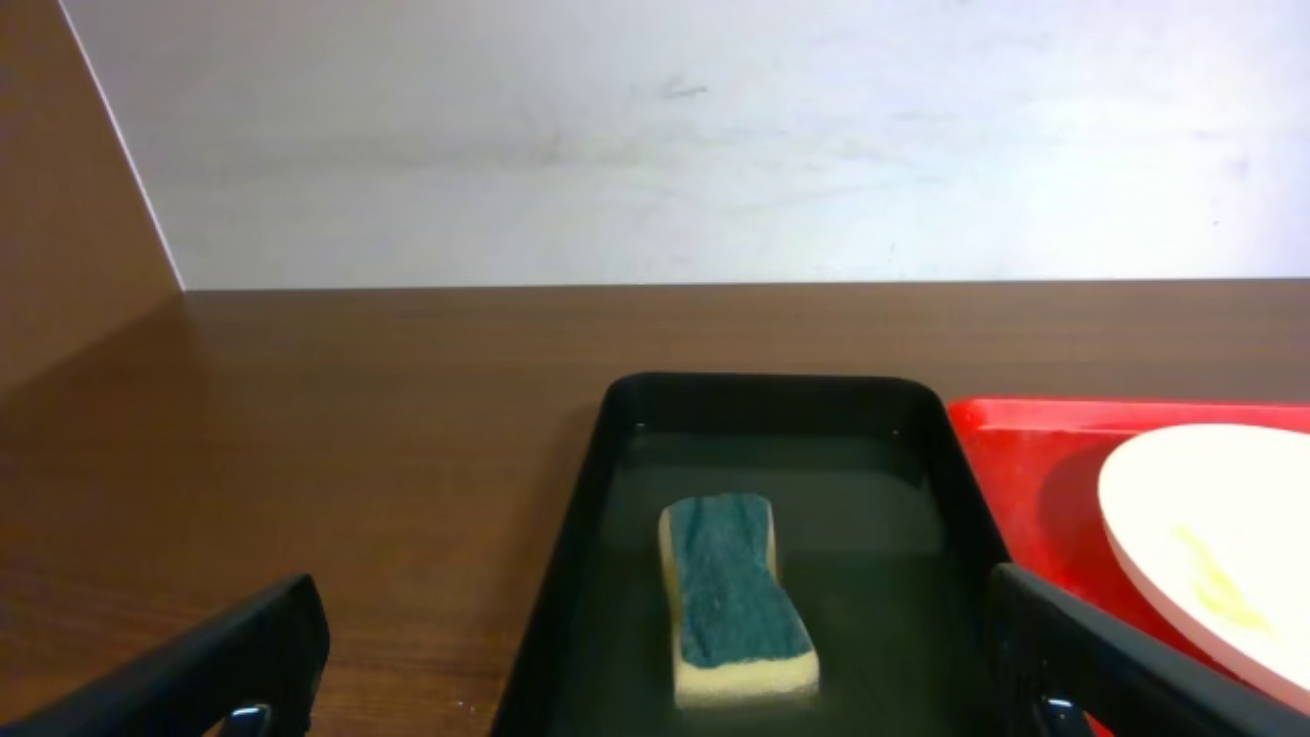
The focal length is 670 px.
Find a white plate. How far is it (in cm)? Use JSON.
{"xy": [1202, 482], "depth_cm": 34.3}
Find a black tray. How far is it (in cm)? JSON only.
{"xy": [840, 447], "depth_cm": 39.0}
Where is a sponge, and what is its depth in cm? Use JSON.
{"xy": [744, 647], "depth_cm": 24.6}
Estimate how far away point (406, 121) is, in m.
0.585
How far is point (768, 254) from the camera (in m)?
0.614
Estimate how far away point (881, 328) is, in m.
0.533
